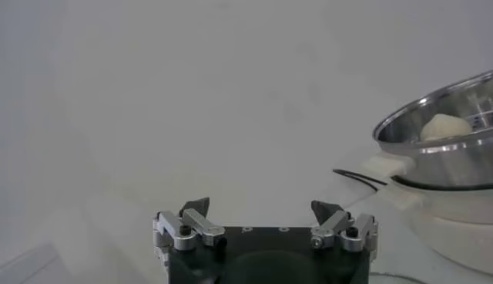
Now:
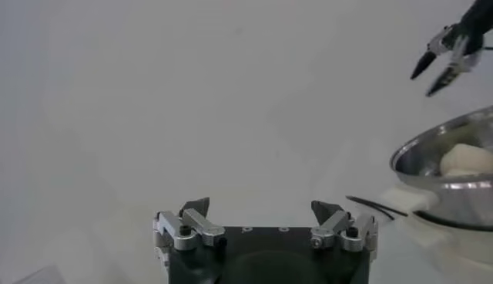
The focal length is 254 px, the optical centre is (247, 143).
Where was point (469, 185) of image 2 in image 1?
[443, 148]
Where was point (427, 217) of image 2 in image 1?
[403, 181]
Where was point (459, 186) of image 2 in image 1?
[434, 150]
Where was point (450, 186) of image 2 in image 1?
[426, 150]
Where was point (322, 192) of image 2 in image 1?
[309, 166]
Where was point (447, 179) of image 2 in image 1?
[424, 143]
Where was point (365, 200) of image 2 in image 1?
[350, 172]
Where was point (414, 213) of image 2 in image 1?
[392, 178]
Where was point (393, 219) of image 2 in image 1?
[376, 190]
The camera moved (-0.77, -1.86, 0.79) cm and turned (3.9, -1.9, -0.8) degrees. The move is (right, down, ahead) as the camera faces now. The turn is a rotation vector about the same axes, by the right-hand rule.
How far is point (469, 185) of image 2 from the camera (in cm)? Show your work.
Same point in image 1: (443, 148)
Lens distortion: small
With the camera's turn undone = (443, 148) rotated by (-3.9, 1.9, 0.8) degrees = (457, 169)
Disparity in y = 169 - 185 = -16 px
Pixels from centre = 169 - 143 = 26 px
Depth = (focal length × move down - pixels from centre × move ahead) / disparity = (254 × (-1.86) - 26 × 0.79) / (-16) = (-472.44 - 20.54) / (-16) = -492.98 / (-16) = 30.8 cm
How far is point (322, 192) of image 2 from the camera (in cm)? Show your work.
Same point in image 1: (309, 166)
Lens distortion: small
With the camera's turn undone = (309, 166) rotated by (-3.9, 1.9, 0.8) degrees = (318, 185)
Disparity in y = 185 - 192 = -7 px, too small to triangulate
Depth by eye ≈ 66.2 cm
